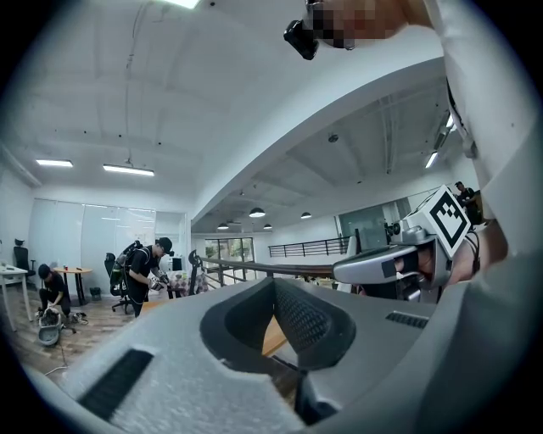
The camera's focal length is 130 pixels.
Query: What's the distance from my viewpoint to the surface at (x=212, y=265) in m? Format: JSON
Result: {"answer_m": 6.03}
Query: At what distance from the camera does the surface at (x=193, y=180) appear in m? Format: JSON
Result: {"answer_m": 3.75}
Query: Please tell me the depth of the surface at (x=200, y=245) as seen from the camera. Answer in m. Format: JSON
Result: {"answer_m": 6.10}
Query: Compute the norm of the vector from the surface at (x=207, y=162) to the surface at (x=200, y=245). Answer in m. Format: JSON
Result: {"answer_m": 4.84}
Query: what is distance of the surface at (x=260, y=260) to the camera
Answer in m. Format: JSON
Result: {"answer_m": 7.53}
